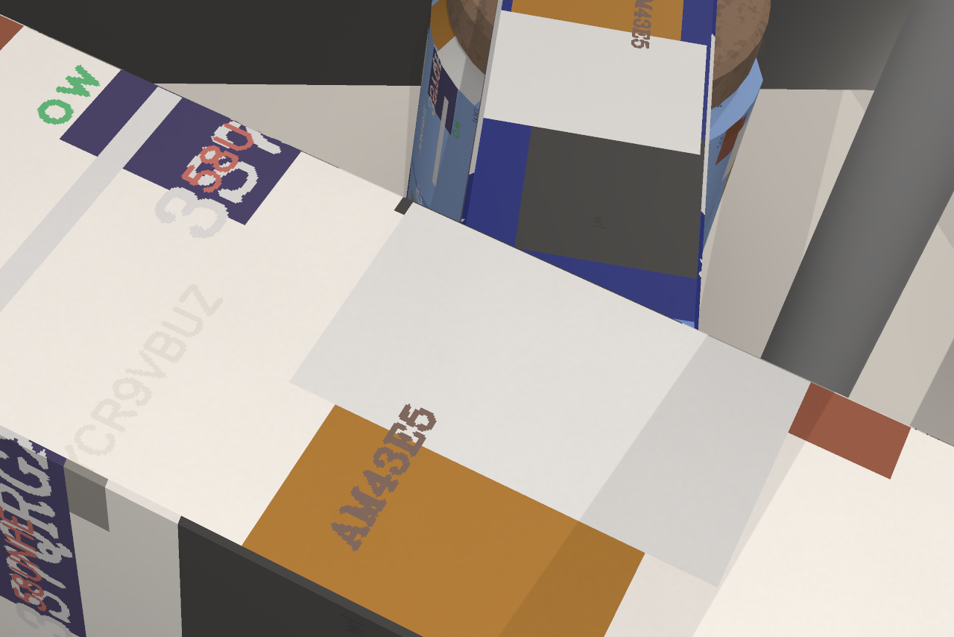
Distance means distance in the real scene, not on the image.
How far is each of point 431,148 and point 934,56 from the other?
209mm

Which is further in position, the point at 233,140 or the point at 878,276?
the point at 878,276

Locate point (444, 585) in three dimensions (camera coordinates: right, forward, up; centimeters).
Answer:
(-0.4, 21.3, -3.2)

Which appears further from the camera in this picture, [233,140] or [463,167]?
[463,167]

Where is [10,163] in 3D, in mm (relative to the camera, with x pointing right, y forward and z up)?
(-64, 244, 21)

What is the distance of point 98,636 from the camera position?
25.3 centimetres

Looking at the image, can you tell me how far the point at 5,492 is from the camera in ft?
0.758

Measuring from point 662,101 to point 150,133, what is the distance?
93mm

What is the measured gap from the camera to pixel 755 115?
0.547m

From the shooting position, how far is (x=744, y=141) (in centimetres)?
54.0

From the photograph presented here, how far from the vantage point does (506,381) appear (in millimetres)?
232

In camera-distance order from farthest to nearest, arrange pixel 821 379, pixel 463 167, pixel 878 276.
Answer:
pixel 463 167, pixel 821 379, pixel 878 276

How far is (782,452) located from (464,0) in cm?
20.3

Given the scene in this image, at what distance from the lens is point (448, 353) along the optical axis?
233 mm

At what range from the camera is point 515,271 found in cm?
24.3

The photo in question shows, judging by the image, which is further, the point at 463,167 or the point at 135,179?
the point at 463,167

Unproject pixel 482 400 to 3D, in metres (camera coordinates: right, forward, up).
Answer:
(0.001, 0.230, -0.011)

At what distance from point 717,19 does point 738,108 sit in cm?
2.3

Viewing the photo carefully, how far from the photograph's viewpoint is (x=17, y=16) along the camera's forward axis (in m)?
0.536

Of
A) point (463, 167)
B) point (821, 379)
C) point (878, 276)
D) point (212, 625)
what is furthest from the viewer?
point (463, 167)

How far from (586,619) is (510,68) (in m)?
0.118

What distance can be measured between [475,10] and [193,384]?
0.198m

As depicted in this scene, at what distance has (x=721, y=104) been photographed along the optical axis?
417 mm
